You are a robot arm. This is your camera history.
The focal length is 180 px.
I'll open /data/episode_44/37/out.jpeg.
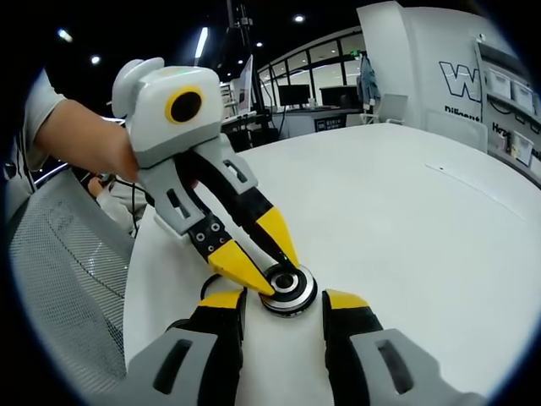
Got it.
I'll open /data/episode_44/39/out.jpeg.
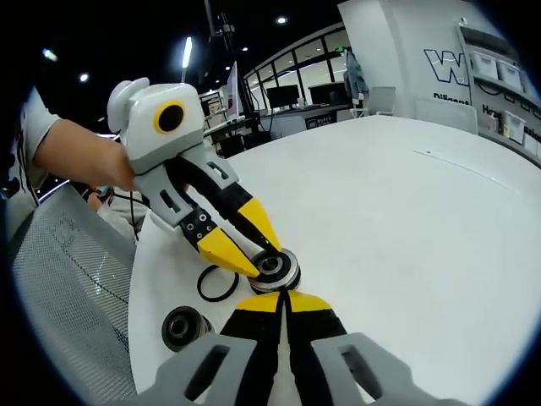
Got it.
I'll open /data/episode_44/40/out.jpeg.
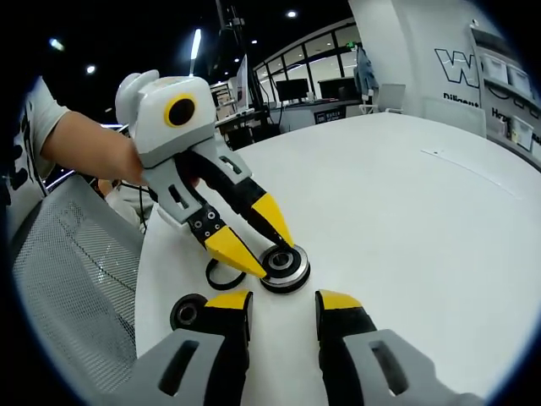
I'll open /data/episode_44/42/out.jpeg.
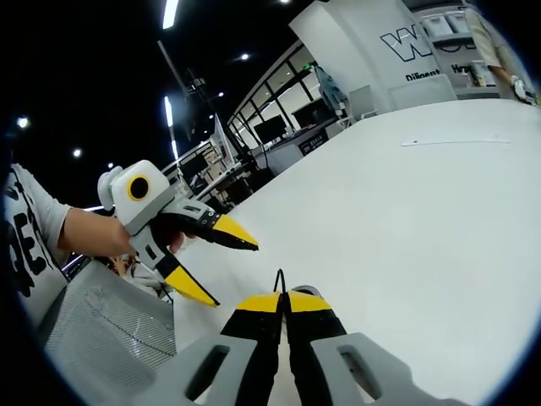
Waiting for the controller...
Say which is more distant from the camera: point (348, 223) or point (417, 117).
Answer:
point (417, 117)
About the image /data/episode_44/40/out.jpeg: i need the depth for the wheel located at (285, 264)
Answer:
0.134 meters
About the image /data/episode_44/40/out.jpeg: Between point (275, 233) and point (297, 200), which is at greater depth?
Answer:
point (297, 200)
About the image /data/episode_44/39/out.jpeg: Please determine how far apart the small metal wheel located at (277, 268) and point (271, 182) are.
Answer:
0.206 meters
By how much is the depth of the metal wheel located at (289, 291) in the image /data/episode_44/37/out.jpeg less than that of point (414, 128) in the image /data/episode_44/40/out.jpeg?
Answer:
0.351 meters
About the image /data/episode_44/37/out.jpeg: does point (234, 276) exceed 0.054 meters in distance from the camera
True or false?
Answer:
true
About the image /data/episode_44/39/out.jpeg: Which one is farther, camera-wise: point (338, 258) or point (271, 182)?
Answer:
point (271, 182)
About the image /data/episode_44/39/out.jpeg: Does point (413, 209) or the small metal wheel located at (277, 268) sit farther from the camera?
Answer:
point (413, 209)
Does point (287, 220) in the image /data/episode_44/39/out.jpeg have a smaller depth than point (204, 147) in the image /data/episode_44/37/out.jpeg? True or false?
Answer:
false
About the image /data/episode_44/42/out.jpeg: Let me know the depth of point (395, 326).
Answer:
0.087 meters
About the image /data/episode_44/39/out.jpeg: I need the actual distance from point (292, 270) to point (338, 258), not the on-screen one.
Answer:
0.045 meters
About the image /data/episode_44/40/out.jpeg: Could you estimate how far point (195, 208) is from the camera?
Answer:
0.122 meters
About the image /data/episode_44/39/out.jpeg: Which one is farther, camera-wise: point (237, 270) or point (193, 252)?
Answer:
point (193, 252)
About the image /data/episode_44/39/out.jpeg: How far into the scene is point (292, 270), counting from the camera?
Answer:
0.128 meters
